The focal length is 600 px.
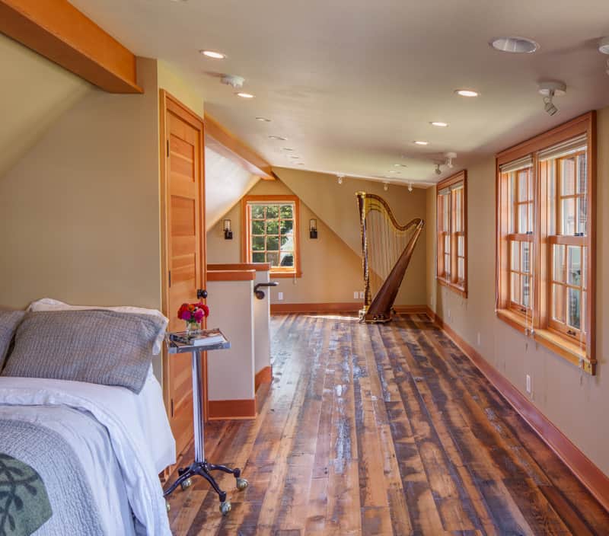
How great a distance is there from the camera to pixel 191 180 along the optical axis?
4.09 metres

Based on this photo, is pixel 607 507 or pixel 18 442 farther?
pixel 607 507

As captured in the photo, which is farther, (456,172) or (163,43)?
(456,172)

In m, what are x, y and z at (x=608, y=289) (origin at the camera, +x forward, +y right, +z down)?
(3.15, 1.60, 0.11)

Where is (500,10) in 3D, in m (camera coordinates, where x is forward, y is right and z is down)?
(1.92, 0.63, -0.83)

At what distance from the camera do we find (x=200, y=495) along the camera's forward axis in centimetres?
322

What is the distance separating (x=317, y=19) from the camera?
2240 mm

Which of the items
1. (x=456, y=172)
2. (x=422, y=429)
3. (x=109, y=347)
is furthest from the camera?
(x=456, y=172)

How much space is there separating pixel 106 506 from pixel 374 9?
6.58 ft

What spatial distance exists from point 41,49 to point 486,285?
4559 millimetres

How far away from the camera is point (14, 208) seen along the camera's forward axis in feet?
11.1

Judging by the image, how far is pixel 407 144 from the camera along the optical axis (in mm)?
5102

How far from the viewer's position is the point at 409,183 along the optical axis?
9.01 meters

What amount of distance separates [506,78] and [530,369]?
2.49 m

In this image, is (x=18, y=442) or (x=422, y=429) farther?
(x=422, y=429)

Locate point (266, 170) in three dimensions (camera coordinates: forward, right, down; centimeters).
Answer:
(914, -57, -148)

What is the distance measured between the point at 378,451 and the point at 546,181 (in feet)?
7.26

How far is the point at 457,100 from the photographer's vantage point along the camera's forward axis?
3.29 m

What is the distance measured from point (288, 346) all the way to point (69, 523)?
548cm

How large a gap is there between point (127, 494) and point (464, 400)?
324 centimetres

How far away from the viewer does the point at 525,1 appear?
1.81 meters

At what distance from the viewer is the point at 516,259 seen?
512 centimetres

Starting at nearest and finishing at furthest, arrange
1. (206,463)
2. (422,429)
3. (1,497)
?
(1,497) < (206,463) < (422,429)
